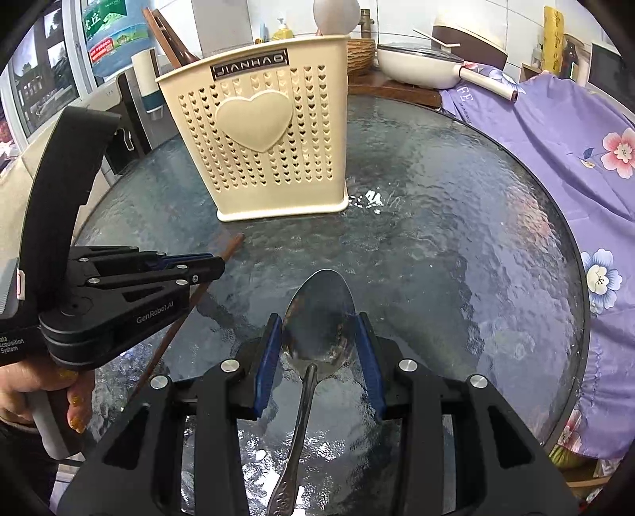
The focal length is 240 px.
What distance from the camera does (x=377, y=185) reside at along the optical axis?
254mm

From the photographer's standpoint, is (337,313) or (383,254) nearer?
(337,313)

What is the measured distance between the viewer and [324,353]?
0.12m

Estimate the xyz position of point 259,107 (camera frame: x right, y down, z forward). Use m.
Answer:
(-0.040, -0.104, 0.146)

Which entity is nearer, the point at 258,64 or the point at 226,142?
the point at 258,64

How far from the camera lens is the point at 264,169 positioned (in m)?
0.19

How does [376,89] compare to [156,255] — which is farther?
[376,89]

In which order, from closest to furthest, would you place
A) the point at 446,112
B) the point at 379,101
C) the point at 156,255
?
the point at 156,255
the point at 379,101
the point at 446,112

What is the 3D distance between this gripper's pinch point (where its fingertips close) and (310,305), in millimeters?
11

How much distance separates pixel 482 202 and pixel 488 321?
149mm

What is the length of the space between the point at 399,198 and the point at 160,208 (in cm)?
29.9

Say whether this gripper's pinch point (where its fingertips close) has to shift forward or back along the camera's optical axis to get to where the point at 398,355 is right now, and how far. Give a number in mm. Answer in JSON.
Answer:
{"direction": "back", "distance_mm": 45}

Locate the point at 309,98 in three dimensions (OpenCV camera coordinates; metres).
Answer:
(-0.005, -0.109, 0.144)

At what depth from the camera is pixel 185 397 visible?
0.06m

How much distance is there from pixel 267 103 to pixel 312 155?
5.6 cm

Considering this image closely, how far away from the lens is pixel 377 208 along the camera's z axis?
0.23m

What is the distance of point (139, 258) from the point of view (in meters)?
0.14

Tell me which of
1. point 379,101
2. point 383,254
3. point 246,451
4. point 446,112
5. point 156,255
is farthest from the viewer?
point 446,112

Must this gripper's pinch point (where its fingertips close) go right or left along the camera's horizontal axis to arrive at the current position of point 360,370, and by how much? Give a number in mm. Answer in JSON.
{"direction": "right", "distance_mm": 26}

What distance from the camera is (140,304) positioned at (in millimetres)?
77

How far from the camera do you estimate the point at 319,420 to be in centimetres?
12.3

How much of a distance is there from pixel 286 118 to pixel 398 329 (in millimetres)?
168

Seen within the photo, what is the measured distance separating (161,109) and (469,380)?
0.98 metres

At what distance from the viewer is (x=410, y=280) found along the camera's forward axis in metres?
0.18

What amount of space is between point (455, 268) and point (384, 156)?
0.18m

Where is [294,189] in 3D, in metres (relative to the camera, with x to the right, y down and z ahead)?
(-0.020, -0.059, 0.212)

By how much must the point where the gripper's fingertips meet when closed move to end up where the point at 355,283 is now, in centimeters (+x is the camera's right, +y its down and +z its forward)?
(2.8, -1.6, 5.2)
